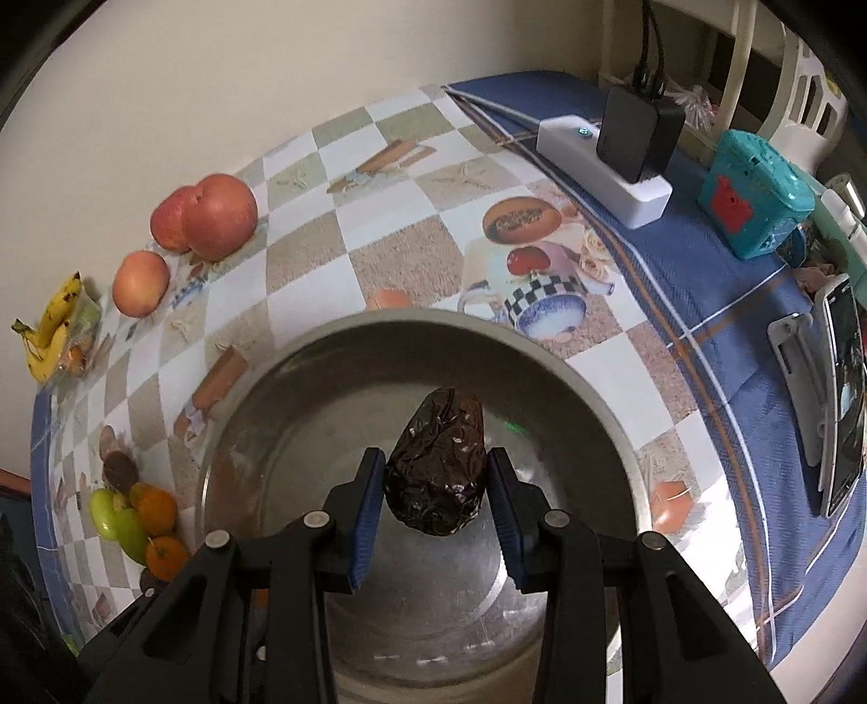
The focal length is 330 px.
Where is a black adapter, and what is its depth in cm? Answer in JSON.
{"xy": [623, 146], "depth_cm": 15.1}
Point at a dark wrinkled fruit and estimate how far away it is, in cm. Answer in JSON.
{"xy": [438, 470], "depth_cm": 10.1}
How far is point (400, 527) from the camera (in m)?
0.158
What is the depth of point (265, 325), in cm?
20.5
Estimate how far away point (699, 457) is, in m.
0.135
